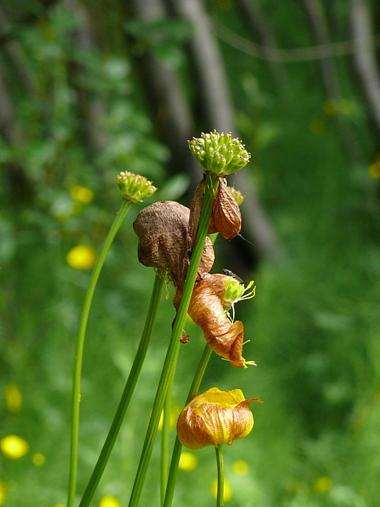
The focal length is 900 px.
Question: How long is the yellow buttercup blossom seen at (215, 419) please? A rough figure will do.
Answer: approximately 3 cm

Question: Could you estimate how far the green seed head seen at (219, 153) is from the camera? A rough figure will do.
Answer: approximately 26 cm

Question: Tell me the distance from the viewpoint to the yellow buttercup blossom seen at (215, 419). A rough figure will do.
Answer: approximately 28 cm

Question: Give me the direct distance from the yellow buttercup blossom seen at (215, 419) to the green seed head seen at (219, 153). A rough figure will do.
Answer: approximately 8 cm

